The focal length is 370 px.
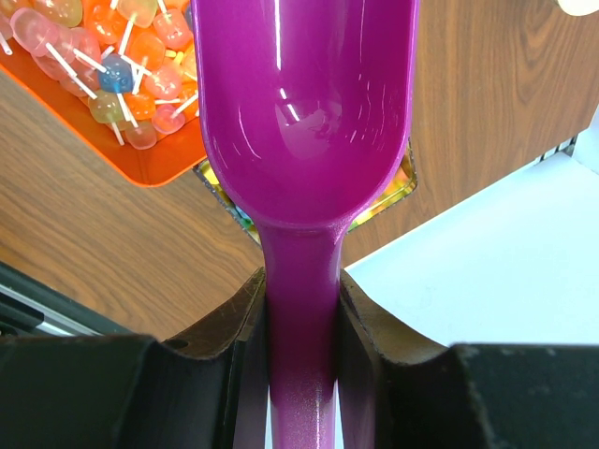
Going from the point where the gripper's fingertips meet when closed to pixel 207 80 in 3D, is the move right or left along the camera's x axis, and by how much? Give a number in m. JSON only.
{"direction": "left", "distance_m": 0.026}

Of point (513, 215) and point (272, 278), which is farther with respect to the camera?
point (513, 215)

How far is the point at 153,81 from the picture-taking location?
24.7cm

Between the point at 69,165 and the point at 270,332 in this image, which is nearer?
the point at 270,332

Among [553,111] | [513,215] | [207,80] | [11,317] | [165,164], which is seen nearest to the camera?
[207,80]

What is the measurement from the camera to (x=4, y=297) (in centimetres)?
33.6

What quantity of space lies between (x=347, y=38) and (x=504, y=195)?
0.595 metres

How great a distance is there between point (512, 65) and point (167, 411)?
47.8 centimetres

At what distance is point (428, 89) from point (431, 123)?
4.7cm

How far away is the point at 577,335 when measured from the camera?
46.3 cm

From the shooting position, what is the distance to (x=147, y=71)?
0.789 feet

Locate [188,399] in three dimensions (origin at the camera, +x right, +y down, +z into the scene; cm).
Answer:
(-1.6, 2.3, 5.0)

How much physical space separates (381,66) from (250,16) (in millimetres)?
39

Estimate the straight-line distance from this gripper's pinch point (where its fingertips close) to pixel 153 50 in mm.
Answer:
188

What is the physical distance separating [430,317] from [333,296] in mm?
459

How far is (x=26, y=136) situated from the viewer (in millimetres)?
250

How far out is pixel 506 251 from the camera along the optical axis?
0.553 metres

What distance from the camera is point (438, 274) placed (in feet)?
1.835

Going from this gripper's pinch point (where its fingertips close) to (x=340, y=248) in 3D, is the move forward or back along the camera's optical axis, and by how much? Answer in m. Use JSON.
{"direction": "back", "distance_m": 0.041}

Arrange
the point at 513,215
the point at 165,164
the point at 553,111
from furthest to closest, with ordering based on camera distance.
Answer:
the point at 513,215, the point at 553,111, the point at 165,164

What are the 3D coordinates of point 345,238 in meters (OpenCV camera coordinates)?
(0.051, 0.010, 0.489)

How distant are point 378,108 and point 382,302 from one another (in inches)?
18.96

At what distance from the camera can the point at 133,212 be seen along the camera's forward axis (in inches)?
12.91

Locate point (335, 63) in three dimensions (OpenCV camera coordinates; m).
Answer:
(0.008, -0.049, 0.107)

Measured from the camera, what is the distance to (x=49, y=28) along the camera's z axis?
0.205m

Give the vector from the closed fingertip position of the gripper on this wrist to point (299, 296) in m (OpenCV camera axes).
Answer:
(-0.001, 0.001, -0.043)

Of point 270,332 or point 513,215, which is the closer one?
point 270,332
